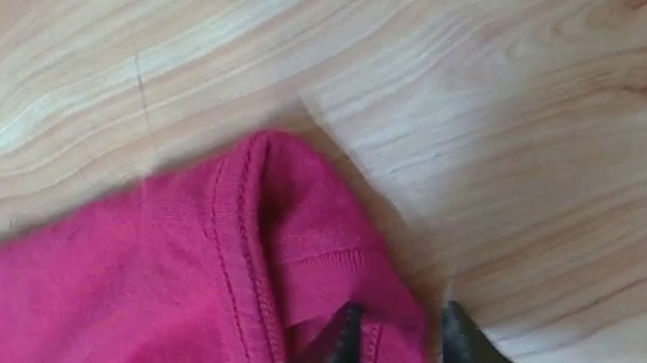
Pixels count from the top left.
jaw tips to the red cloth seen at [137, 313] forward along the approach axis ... 1.6 centimeters.
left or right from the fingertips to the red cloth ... Left.
